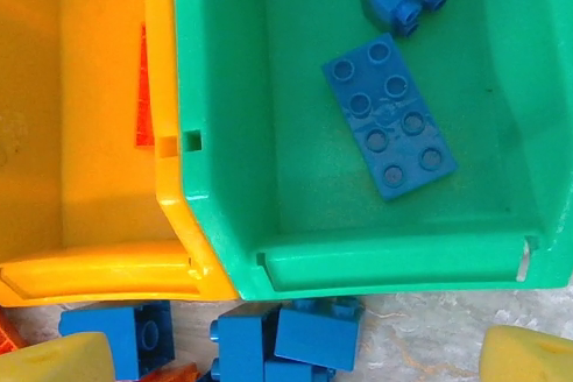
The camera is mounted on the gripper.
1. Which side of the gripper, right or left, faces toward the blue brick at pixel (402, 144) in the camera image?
right
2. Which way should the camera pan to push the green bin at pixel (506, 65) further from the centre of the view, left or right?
left
